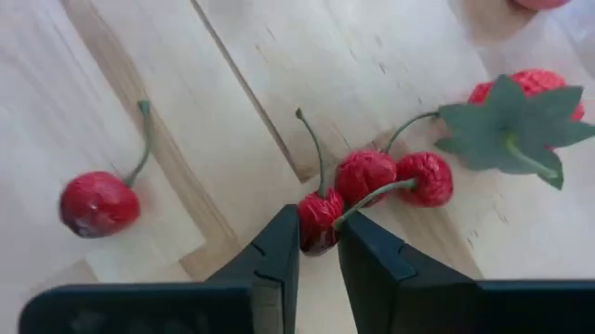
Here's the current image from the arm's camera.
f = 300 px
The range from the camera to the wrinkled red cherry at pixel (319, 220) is 10.1cm.
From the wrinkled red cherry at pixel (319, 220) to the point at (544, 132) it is 7.4cm.
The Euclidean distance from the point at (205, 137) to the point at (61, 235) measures 6.6cm.
